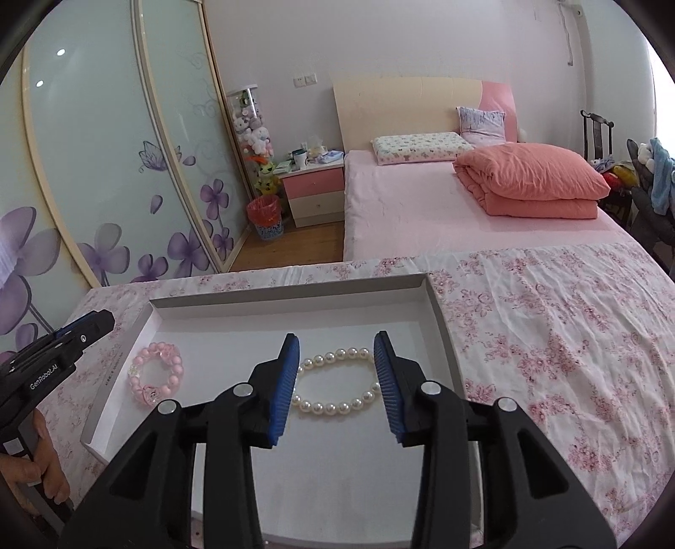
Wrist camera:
Operator: Checking: how far is the spot at pixel [277, 452] from my camera right now in metres?
Robot: roughly 0.151m
Operator: Depth of the spot at pixel [151, 328] from the viewer in metres?
Robot: roughly 0.261m
Operator: What is the depth value of the spot at pixel [432, 89] in metres?
Robot: roughly 1.501m
Operator: Verify: the spot at pixel [256, 117] has smaller depth from the camera than the spot at pixel [193, 169].
Robot: no
Operator: Tell me which of the spot at pixel [514, 158] and the spot at pixel [463, 319] is more distant from the lens.
Robot: the spot at pixel [514, 158]
